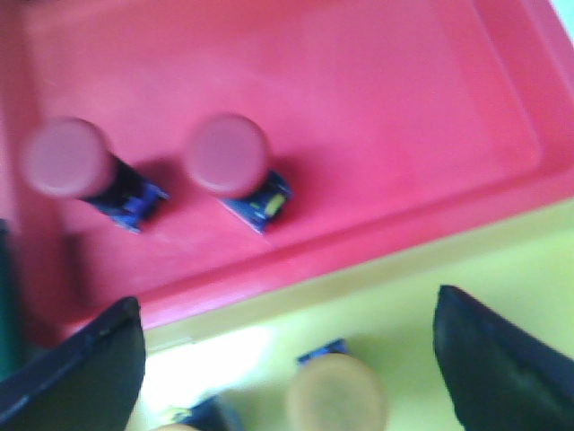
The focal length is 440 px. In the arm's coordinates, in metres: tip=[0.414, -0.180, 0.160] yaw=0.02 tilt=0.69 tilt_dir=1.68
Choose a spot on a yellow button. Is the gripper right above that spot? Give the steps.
Yellow button: at (335, 394)
Going straight down, the gripper lands at: (311, 341)
Error right in the image: about 0.011 m
Error up in the image: about -0.021 m
Image right, in the arm's axes = (cos(yaw), sin(yaw)) = (cos(0.02), sin(0.02)) = (1.000, 0.020)
Image up, in the arm's axes = (-sin(yaw), cos(yaw)) = (-0.020, 1.000)
Move = error right * image right + error up * image up = 0.011 * (1.000, 0.020) + (-0.021) * (-0.020, 1.000) = (0.011, -0.021) m
New position = tip + move = (0.414, -0.180) + (0.011, -0.021) = (0.425, -0.201) m
Distance to move = sqrt(0.011^2 + (-0.021)^2) = 0.024 m
Lined up (within 0.02 m)? 0.024 >= 0.02, so no
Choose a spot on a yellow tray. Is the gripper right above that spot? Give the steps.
Yellow tray: at (238, 350)
Going straight down, the gripper lands at: (311, 341)
Error right in the image: about -0.040 m
Error up in the image: about -0.004 m
Image right, in the arm's axes = (cos(yaw), sin(yaw)) = (cos(0.02), sin(0.02)) = (1.000, 0.020)
Image up, in the arm's axes = (-sin(yaw), cos(yaw)) = (-0.020, 1.000)
Move = error right * image right + error up * image up = -0.040 * (1.000, 0.020) + (-0.004) * (-0.020, 1.000) = (-0.040, -0.005) m
New position = tip + move = (0.414, -0.180) + (-0.040, -0.005) = (0.374, -0.185) m
Distance to move = sqrt((-0.040)^2 + (-0.005)^2) = 0.040 m
Lined up (within 0.02 m)? 0.040 >= 0.02, so no
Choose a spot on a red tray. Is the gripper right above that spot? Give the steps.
Red tray: at (417, 118)
Going straight down, the gripper lands at: (311, 341)
Error right in the image: about 0.069 m
Error up in the image: about 0.126 m
Image right, in the arm's axes = (cos(yaw), sin(yaw)) = (cos(0.02), sin(0.02)) = (1.000, 0.020)
Image up, in the arm's axes = (-sin(yaw), cos(yaw)) = (-0.020, 1.000)
Move = error right * image right + error up * image up = 0.069 * (1.000, 0.020) + 0.126 * (-0.020, 1.000) = (0.066, 0.127) m
New position = tip + move = (0.414, -0.180) + (0.066, 0.127) = (0.480, -0.053) m
Distance to move = sqrt(0.066^2 + 0.127^2) = 0.143 m
Lined up (within 0.02 m)? 0.143 >= 0.02, so no
